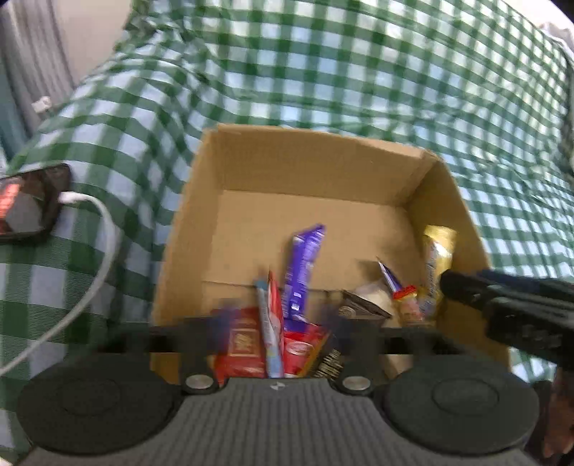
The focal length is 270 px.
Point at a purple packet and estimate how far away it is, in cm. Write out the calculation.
Location: (305, 241)
Opposite edges: (291, 319), (310, 228)
Size in the image = √((310 - 291)² + (319 - 228)²) = 93 px
Real size ≈ 9.8 cm
Depth = focal length × real size / size in the image = 270 × 9.8 / 93 = 28.5 cm
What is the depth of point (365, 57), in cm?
42.5
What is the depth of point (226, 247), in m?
0.299
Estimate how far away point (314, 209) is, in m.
0.342
